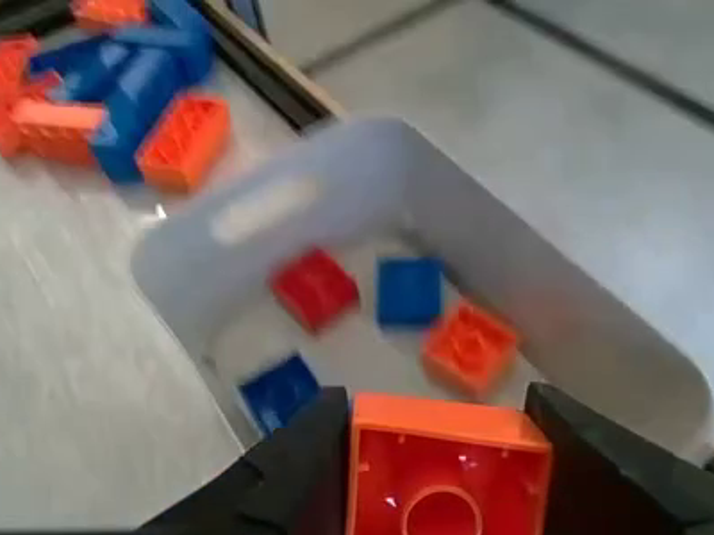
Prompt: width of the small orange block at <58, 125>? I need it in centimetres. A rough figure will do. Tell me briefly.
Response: The true width of the small orange block at <58, 125> is 4 cm.

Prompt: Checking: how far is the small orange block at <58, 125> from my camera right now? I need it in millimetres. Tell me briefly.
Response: The camera is separated from the small orange block at <58, 125> by 361 mm.

